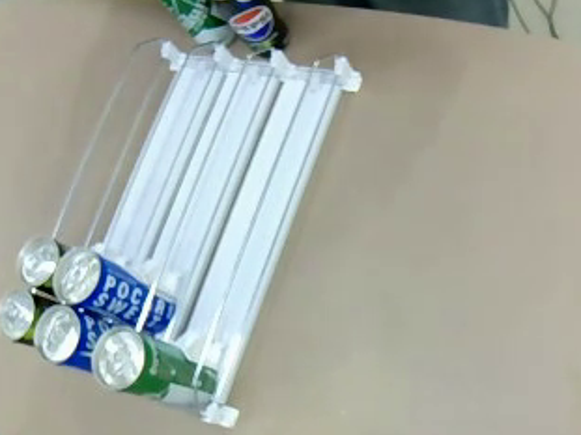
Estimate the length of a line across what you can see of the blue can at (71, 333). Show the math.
Actual span ~ 4.8 cm
Endpoints: (61, 365), (78, 312)
Span in the image = sqrt((78 - 61)**2 + (365 - 312)**2) = 56 px
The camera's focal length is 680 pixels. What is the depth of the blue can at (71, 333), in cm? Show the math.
Distance = focal length * actual span / span in the image = 680 * 4.8 / 56 = 58.3 cm
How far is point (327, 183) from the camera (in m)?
0.66
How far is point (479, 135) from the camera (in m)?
0.61
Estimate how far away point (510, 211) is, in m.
0.58
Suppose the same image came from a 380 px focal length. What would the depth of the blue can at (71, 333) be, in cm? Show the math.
Distance = focal length * actual span / span in the image = 380 * 4.8 / 56 = 32.6 cm
